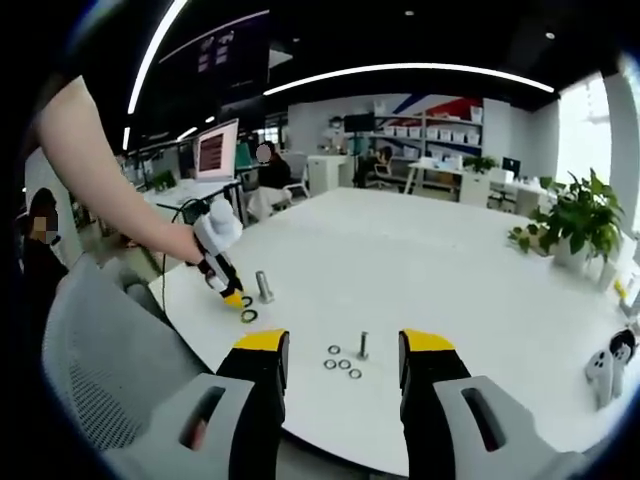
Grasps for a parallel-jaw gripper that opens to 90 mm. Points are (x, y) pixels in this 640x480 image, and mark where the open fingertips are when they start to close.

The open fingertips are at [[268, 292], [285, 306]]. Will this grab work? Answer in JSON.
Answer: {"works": false, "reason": "misses"}

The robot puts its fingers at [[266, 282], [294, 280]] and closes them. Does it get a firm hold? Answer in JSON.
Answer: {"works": false, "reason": "finger_hits_object"}

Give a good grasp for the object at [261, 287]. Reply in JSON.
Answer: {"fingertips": [[252, 293], [273, 278]]}

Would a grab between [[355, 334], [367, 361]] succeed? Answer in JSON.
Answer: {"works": true}

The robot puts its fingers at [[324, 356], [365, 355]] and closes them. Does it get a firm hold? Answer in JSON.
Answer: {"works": false, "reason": "slips"}

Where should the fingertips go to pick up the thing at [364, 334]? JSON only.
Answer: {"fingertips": [[352, 348], [374, 343]]}

